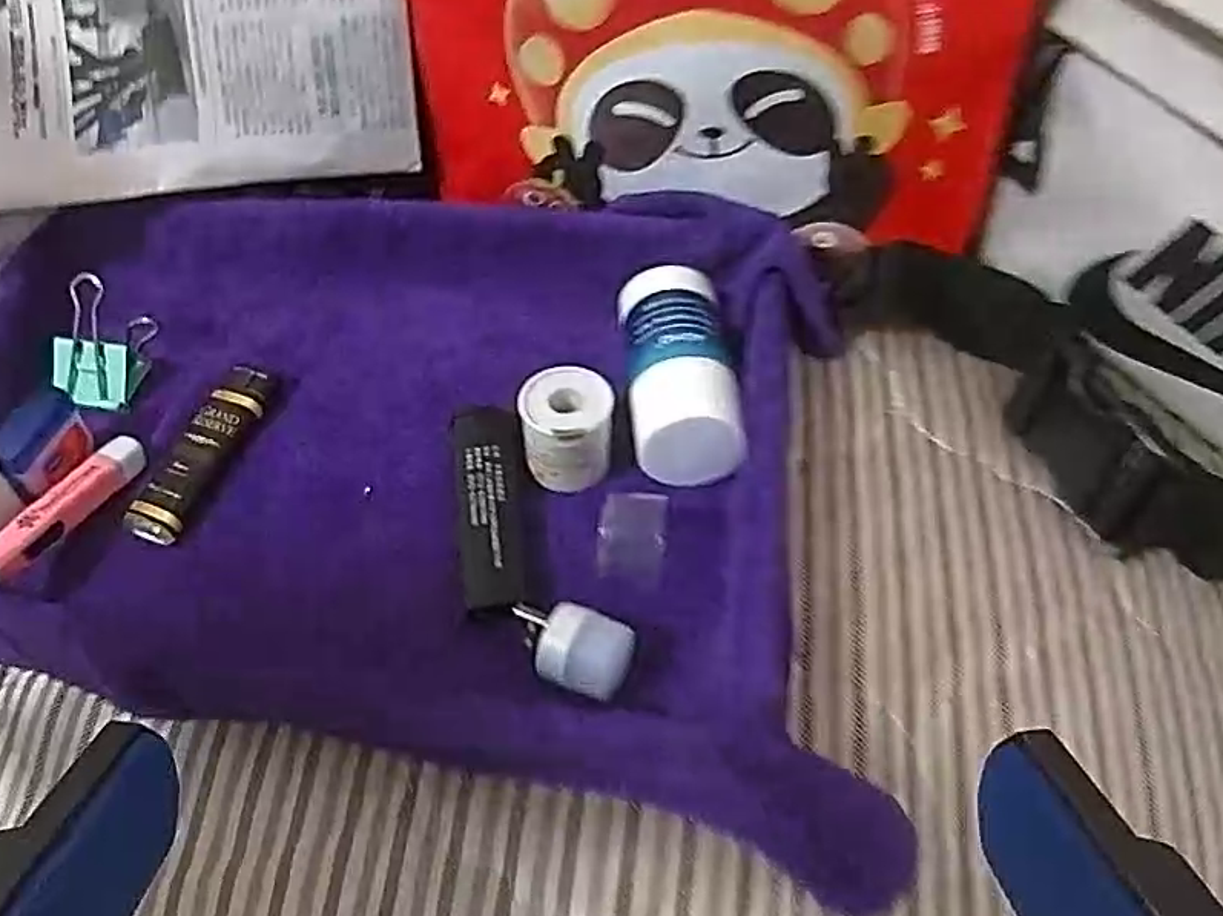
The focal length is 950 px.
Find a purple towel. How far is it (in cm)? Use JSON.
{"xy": [309, 599], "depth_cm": 29.4}
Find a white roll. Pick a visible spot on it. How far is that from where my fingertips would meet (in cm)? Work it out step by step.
Where the fingertips would meet: at (586, 723), depth ≈ 12.9 cm
White roll: at (563, 411), depth ≈ 31.1 cm
Ahead = object depth - fingertip depth = 31.1 - 12.9 = 18.2 cm
Right of the fingertips ≈ -0.6 cm
Down from the fingertips ≈ -5.3 cm
Distance = √(ahead² + right² + down²) = √(18.2² + (-0.6)² + (-5.3)²) = 19.0 cm
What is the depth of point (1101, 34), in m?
0.271
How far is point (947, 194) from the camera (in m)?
0.345
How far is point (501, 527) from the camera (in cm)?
29.7
